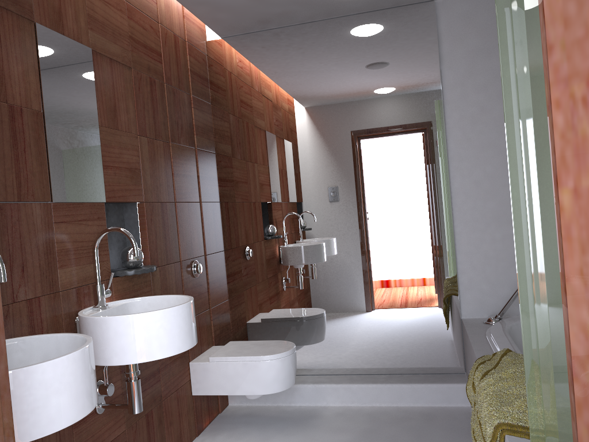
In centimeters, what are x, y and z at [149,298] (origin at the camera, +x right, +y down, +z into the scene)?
(-60, 32, 210)

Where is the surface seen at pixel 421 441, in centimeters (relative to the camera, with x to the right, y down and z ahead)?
(62, 107, 248)

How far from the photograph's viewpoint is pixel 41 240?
174cm

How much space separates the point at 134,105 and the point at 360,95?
136cm

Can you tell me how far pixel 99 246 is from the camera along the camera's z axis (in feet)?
6.73

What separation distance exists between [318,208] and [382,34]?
1.11 metres

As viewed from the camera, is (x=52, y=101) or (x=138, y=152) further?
(x=138, y=152)

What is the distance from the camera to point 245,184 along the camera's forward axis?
3.27 metres

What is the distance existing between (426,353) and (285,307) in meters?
0.90

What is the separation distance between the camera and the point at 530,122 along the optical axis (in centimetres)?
113

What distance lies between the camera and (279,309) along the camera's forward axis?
3.25 meters

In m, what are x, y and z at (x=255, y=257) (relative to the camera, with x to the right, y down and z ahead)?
(-0.25, 0.23, 3.28)

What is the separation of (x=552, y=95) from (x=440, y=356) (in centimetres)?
286

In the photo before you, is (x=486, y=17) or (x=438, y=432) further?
(x=486, y=17)

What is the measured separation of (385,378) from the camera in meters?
3.05

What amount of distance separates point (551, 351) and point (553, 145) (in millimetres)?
797

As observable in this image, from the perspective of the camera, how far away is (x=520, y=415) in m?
1.56

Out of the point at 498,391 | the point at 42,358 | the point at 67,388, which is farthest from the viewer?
the point at 498,391

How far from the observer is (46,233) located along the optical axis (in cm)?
177

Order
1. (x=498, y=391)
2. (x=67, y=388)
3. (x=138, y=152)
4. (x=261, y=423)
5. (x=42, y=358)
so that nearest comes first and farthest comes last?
(x=67, y=388), (x=42, y=358), (x=498, y=391), (x=138, y=152), (x=261, y=423)

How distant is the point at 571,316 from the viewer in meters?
0.39

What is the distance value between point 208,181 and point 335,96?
940 mm
